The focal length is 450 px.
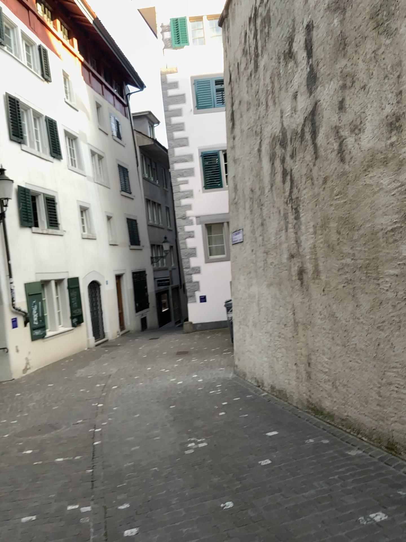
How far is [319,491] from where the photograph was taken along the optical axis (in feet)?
10.6

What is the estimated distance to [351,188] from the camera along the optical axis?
402 cm

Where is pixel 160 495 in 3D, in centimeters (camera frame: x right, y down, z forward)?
(-33, 183, 361)

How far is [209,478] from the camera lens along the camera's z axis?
3789 mm

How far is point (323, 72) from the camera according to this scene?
14.4 feet

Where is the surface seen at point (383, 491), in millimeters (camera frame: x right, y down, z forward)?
(1241, 1552, 3121)

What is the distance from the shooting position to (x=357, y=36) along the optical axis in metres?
3.81

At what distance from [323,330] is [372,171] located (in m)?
1.91

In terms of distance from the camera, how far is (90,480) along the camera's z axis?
4129mm

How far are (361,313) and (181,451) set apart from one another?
2256 millimetres

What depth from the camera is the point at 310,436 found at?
4.43 metres

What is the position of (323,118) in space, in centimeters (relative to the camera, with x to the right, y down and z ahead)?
(118, -143, 443)

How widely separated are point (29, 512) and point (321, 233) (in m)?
3.65

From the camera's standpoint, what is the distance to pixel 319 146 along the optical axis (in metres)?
4.58

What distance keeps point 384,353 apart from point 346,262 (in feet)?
3.04

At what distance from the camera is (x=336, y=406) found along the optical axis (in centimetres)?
468

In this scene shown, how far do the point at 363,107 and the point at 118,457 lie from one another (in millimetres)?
4048
